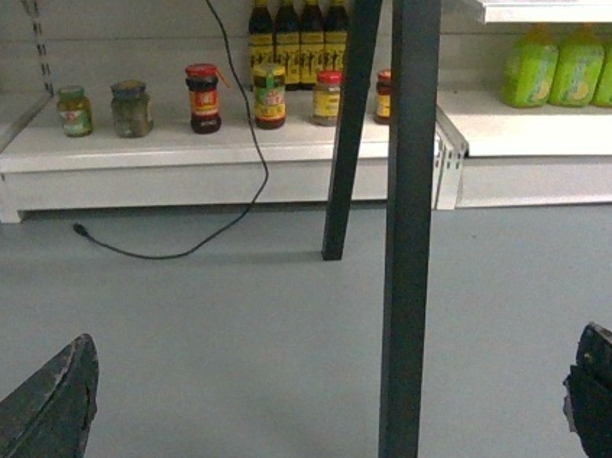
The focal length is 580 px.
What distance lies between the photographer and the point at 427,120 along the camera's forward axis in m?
0.522

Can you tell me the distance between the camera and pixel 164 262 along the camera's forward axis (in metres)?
1.133

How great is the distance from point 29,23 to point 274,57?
60.8 cm

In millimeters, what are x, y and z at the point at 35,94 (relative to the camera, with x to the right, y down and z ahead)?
(-693, -346, 1446)

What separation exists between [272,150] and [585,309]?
0.653 m

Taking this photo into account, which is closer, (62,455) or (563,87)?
(62,455)

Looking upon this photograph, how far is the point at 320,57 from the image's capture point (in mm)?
1434

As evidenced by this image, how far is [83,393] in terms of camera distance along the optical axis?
0.297 ft

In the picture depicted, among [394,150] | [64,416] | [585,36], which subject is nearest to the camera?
[64,416]

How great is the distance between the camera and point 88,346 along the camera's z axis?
3.95 inches

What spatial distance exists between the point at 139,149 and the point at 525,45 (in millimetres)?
896

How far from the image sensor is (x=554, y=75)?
1375 millimetres

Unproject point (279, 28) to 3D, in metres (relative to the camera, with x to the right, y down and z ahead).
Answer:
(-0.064, -0.492, 1.402)

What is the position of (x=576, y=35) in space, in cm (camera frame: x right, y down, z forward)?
(61.5, -44.3, 133.3)

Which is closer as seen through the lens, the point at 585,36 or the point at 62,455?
the point at 62,455

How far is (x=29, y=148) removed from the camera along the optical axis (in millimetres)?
1182

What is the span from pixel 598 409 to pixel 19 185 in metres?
1.273

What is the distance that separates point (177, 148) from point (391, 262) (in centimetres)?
72.8

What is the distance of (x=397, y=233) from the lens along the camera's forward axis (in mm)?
558

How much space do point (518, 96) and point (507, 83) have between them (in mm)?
44

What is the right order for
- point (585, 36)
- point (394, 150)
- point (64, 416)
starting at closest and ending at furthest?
point (64, 416) → point (394, 150) → point (585, 36)

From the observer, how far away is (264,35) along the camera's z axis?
1.396 metres
